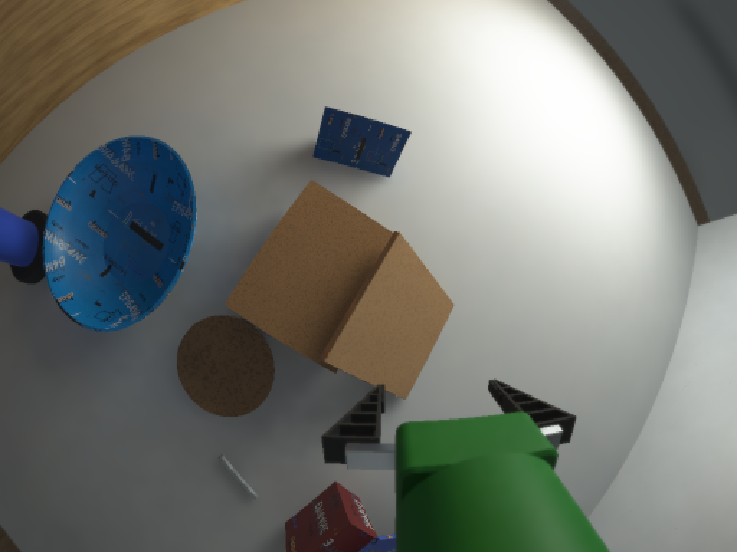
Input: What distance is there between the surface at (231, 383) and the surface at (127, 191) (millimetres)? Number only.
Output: 232
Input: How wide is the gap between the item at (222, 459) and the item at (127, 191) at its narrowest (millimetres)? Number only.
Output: 156
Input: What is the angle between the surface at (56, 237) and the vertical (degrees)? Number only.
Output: 28
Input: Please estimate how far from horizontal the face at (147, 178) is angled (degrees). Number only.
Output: 44
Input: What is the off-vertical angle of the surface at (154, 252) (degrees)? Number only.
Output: 90
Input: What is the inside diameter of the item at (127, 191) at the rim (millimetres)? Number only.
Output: 180
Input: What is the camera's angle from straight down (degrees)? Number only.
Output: 16
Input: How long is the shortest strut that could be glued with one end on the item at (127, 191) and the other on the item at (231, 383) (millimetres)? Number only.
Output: 47
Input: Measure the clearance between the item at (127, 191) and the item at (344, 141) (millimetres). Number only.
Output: 140
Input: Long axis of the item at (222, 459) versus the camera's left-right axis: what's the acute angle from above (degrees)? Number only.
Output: 57
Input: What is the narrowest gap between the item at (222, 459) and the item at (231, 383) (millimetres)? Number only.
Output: 44
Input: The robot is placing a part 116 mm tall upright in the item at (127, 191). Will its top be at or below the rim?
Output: No
